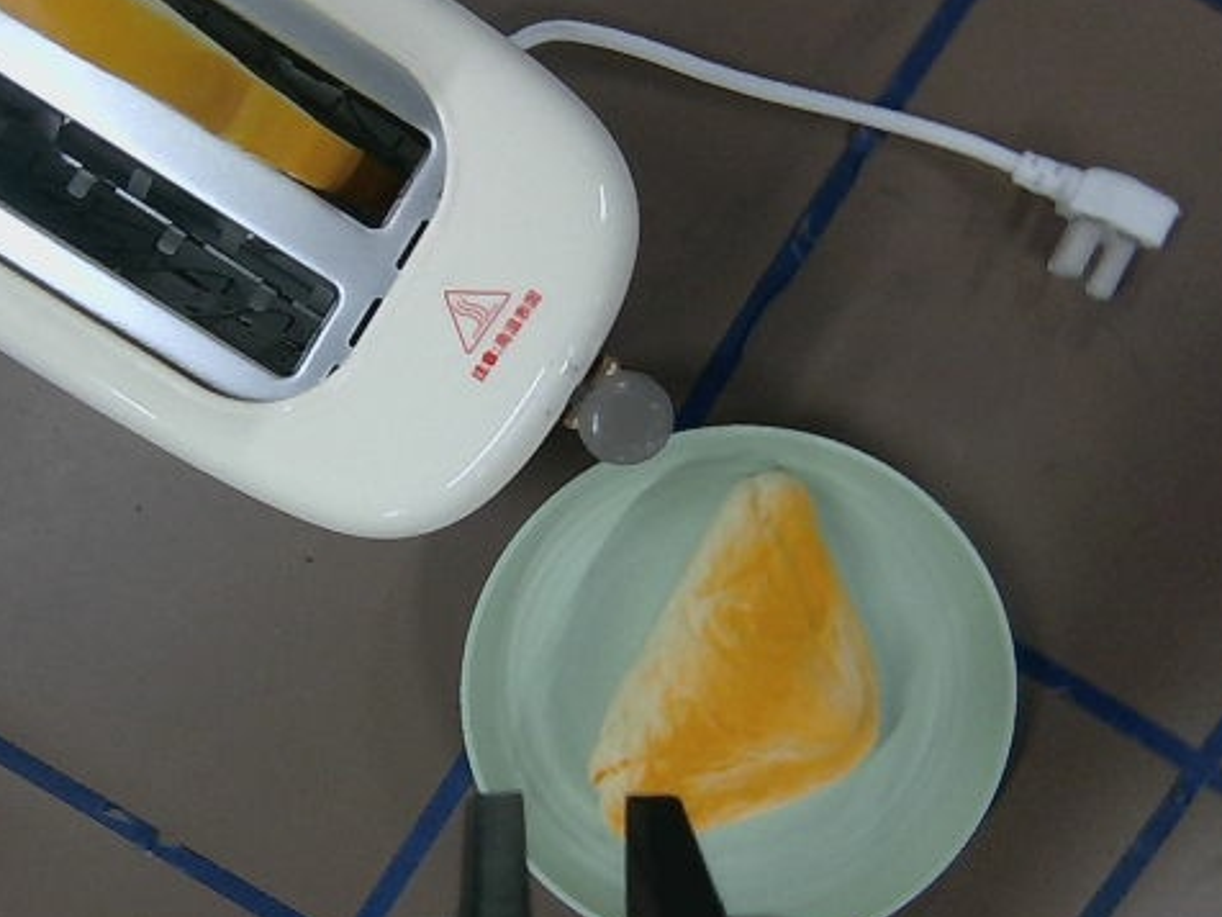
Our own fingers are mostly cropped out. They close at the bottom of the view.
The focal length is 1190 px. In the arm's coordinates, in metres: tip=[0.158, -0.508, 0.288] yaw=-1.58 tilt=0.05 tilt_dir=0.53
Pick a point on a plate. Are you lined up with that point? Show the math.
Plate: at (578, 586)
Spot straight below the gripper: (542, 561)
Offset right in the image ≈ 0.014 m
Offset up in the image ≈ -0.011 m
Image right, in the arm's axes = (cos(yaw), sin(yaw)) = (cos(-1.58), sin(-1.58)) = (-0.009, -1.000)
Image up, in the arm's axes = (-sin(yaw), cos(yaw)) = (1.000, -0.009)
Move = offset right × image right + offset up × image up = 0.014 × (-0.009, -1.000) + (-0.011) × (1.000, -0.009) = (-0.011, -0.014) m
Target = tip + move = (0.158, -0.508) + (-0.011, -0.014) = (0.147, -0.522) m
Distance to move = √((-0.011)² + (-0.014)²) = 0.018 m
Lined up (within 0.02 m)? 0.018 < 0.02, so yes
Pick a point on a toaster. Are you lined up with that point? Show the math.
Toaster: at (358, 355)
Spot straight below the gripper: (542, 561)
Offset right in the image ≈ -0.045 m
Offset up in the image ≈ 0.075 m
Image right, in the arm's axes = (cos(yaw), sin(yaw)) = (cos(-1.58), sin(-1.58)) = (-0.009, -1.000)
Image up, in the arm's axes = (-sin(yaw), cos(yaw)) = (1.000, -0.009)
Move = offset right × image right + offset up × image up = -0.045 × (-0.009, -1.000) + 0.075 × (1.000, -0.009) = (0.075, 0.044) m
Target = tip + move = (0.158, -0.508) + (0.075, 0.044) = (0.233, -0.464) m
Distance to move = √(0.075² + 0.044²) = 0.087 m
Lined up (within 0.02 m)? 0.087 ≥ 0.02, so no
